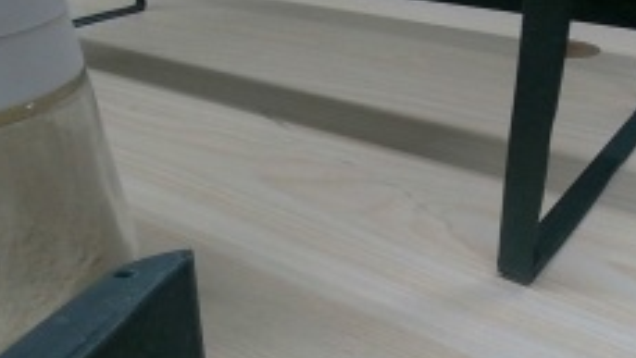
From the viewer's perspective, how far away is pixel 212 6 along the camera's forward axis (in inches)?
16.05

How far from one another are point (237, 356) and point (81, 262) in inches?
1.28

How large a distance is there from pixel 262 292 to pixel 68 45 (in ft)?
0.203

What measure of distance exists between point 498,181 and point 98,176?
0.361ft

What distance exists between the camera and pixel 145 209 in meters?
0.174

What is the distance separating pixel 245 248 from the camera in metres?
0.152

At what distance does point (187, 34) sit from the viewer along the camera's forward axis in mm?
345

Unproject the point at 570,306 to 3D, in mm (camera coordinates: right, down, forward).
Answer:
(54, 27, 120)

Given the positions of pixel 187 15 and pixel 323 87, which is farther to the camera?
pixel 187 15

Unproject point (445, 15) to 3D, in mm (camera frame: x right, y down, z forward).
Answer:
(78, -99, 367)

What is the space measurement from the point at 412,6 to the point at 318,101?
7.03 inches

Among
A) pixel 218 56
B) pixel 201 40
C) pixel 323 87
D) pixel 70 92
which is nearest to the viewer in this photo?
pixel 70 92

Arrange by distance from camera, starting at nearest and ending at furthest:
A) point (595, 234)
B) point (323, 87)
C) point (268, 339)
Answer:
point (268, 339)
point (595, 234)
point (323, 87)

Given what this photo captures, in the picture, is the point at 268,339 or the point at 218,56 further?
the point at 218,56

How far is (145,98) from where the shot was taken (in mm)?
254

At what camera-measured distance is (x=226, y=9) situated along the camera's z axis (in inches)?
15.79

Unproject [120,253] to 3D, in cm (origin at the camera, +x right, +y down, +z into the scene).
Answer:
(-3.5, 1.4, 11.6)

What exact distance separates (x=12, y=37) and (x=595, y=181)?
0.144 metres

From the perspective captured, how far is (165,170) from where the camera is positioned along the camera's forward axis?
194mm

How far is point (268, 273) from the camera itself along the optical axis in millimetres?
141

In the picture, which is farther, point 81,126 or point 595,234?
point 595,234

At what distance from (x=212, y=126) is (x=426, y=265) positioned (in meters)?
0.112

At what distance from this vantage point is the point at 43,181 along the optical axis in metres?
0.100
